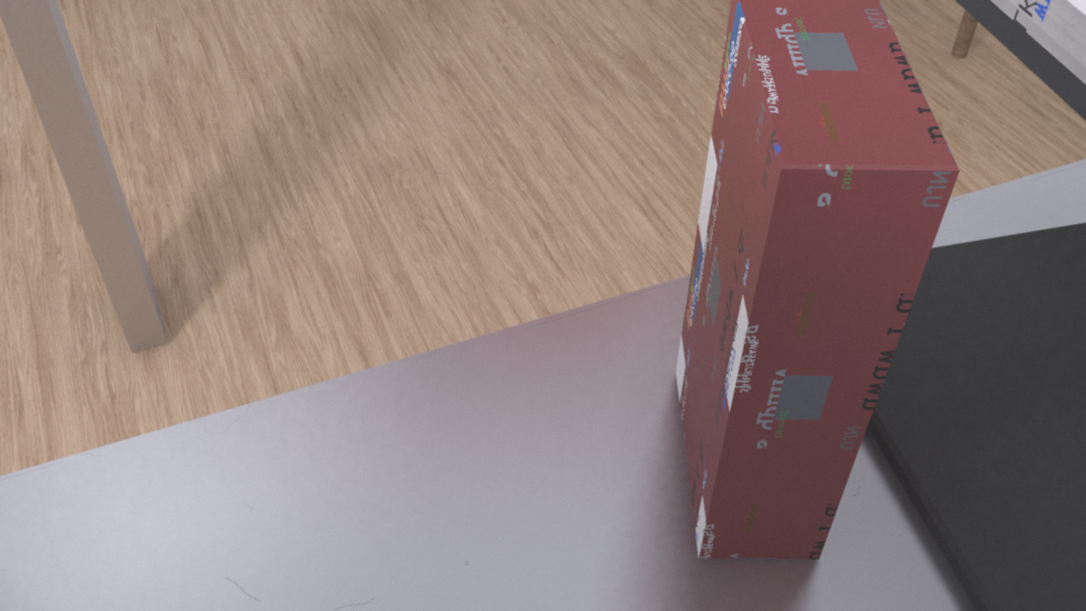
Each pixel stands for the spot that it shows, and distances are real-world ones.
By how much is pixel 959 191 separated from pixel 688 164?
1.395 feet

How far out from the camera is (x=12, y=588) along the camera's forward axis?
0.339 metres

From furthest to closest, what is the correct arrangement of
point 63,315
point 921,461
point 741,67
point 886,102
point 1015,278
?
point 63,315 > point 1015,278 > point 921,461 > point 741,67 > point 886,102

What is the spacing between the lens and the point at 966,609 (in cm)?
33.8

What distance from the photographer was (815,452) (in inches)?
12.16

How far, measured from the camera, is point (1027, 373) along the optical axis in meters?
0.399

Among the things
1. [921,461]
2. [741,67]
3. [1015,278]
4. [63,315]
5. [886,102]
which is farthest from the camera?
[63,315]

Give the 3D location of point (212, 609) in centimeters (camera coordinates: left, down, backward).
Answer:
(10.7, 9.8, -33.5)

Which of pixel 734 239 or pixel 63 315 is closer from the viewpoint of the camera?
pixel 734 239

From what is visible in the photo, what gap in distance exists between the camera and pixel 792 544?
1.127 ft

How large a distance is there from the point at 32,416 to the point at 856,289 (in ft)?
4.121

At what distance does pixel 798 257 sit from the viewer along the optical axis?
0.255 meters

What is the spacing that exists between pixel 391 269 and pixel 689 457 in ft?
3.779

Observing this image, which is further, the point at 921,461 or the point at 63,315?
the point at 63,315

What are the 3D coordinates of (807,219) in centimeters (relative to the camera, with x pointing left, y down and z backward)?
(-6.3, -2.0, -24.6)

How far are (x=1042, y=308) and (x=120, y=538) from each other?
1.196 feet

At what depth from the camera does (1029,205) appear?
0.489m

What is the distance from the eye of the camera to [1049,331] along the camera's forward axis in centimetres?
41.5

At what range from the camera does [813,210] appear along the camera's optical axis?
0.244 metres

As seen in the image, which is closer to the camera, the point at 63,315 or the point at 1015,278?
the point at 1015,278

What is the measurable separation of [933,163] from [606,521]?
177mm

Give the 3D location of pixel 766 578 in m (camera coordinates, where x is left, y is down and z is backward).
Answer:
(-0.075, 0.091, -0.345)
